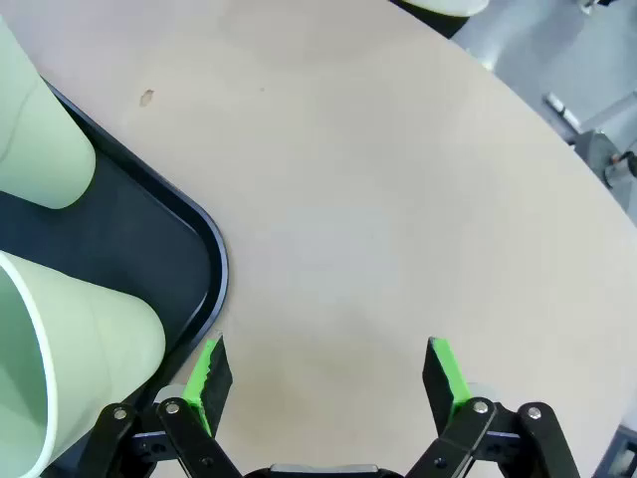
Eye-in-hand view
[request] What distance is the spot at (540, 45) from the camera at? Roughly is fine.
[reply] 1547 mm
[request] 590 mm — is the spot at (200, 224) closer than that to the camera? Yes or no?
[reply] Yes
[request] Which of the spot at (391, 119) and the spot at (403, 439) is the camera farther from?
[reply] The spot at (391, 119)
[request] Out of the spot at (98, 139) and the spot at (626, 334), which one is the farther away?
[reply] The spot at (626, 334)
[request] What's the range from the camera to the spot at (504, 168)? Roughly is fine.
[reply] 288 mm
[request] How long would a straight line from the spot at (391, 119) to the spot at (98, 139) be? Roughly is fine.
[reply] 239 mm
